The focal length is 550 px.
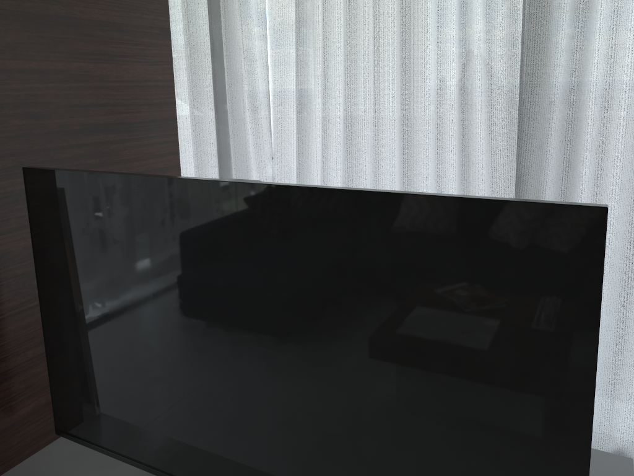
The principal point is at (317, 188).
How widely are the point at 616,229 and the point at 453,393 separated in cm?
137

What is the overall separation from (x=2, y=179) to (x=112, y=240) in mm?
394

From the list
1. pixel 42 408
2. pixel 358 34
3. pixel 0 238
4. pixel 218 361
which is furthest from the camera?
pixel 358 34

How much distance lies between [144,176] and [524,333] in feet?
2.51

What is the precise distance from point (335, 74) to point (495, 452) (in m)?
1.79

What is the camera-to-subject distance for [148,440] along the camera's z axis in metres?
1.25

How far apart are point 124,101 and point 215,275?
846mm

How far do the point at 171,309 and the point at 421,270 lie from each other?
56 centimetres

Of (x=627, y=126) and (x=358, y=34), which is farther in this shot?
(x=358, y=34)

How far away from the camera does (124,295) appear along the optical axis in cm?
121

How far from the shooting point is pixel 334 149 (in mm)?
2453

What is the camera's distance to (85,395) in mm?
1339

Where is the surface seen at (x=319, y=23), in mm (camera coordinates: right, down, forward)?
(9, -723, 2393)

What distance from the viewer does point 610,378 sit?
6.53 ft

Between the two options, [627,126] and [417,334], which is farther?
[627,126]

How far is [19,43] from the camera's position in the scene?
1372 millimetres

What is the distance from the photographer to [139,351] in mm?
1217

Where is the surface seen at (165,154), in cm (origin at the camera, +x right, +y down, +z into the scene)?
(-51, -12, 185)

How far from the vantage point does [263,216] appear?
0.99 m

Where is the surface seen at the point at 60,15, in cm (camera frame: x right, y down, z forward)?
(-69, -47, 147)

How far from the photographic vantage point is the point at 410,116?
2.20 m

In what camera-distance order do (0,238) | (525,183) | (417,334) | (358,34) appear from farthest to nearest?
(358,34) > (525,183) > (0,238) > (417,334)

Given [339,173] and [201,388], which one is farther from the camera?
[339,173]
